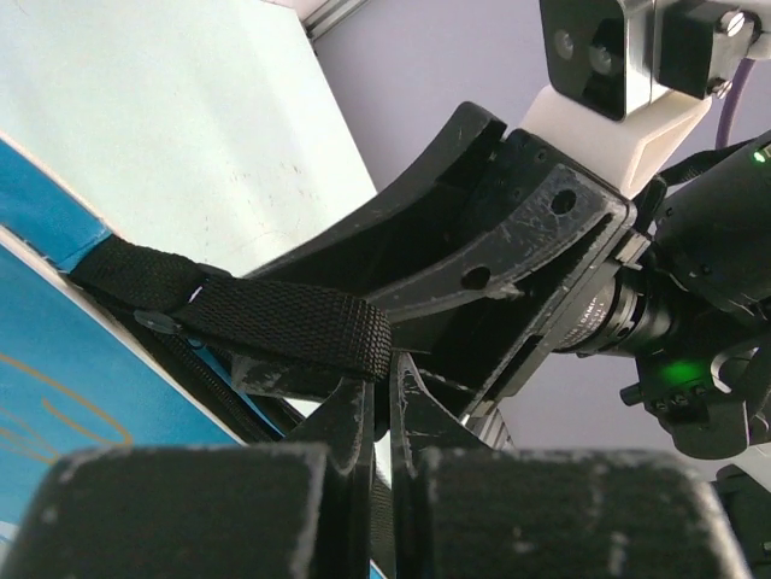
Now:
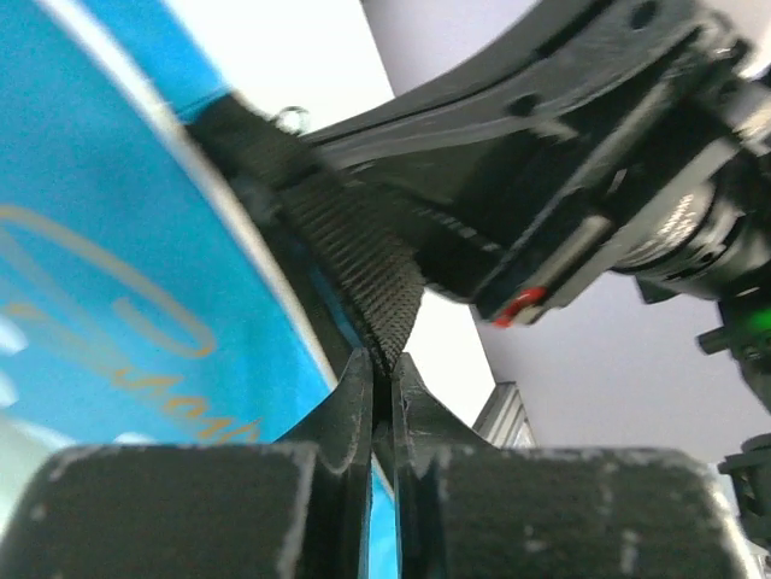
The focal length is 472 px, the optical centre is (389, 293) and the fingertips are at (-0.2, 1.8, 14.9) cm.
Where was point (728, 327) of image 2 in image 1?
[643, 383]
